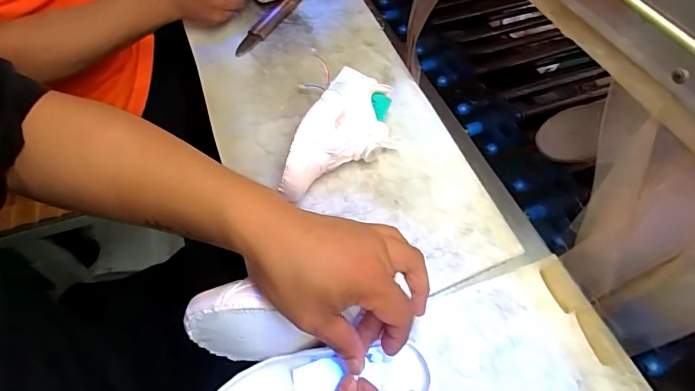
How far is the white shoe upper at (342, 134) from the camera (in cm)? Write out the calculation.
Endpoints: (385, 85), (293, 202)
Physical size ≈ 16.4 cm
Apparent size = √((385 - 293)² + (202 - 85)²) = 149 px
Focal length ≈ 450 px
Depth = focal length · physical size / apparent size = 450 · 16.4 / 149 = 49.5 cm
